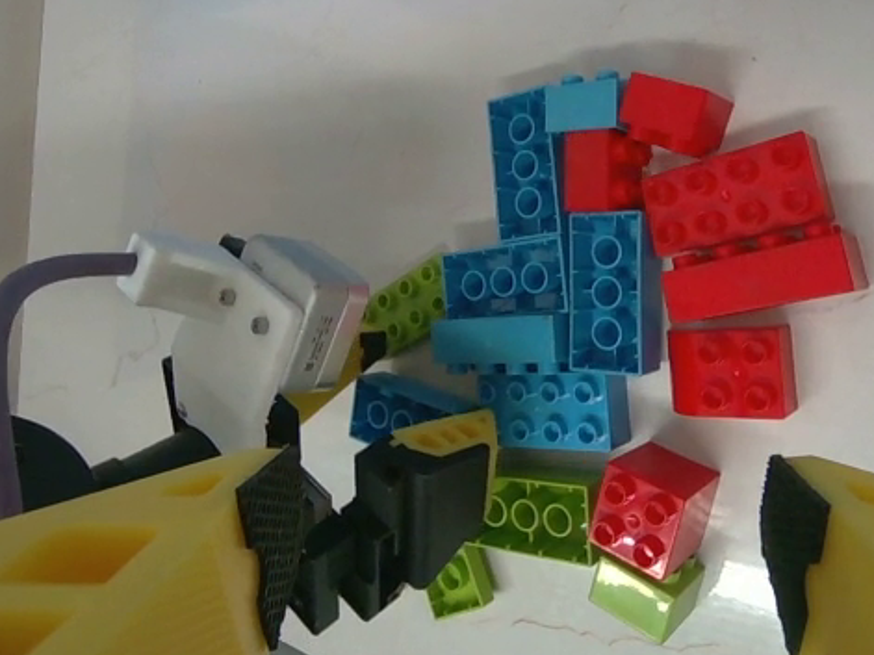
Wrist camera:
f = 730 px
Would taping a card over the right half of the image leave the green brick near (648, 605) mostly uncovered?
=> No.
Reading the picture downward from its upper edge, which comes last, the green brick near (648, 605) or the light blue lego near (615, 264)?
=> The green brick.
